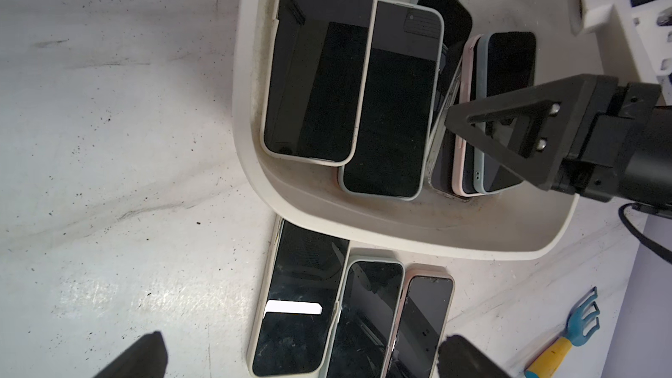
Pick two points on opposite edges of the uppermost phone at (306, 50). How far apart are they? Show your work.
Physical size ≈ 7.2 cm
Opposite edges: (273, 46), (367, 59)
Size in pixels = √((367 - 273)² + (59 - 46)²) = 95 px
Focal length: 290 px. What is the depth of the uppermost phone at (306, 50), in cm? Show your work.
Distance = focal length × physical size / size in pixels = 290 × 7.2 / 95 = 22.0 cm
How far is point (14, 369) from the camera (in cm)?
18.8
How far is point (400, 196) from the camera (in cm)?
25.7
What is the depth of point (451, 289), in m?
0.340
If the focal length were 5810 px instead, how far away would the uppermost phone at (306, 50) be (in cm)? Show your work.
Distance = focal length × physical size / size in pixels = 5810 × 7.2 / 95 = 440.3 cm
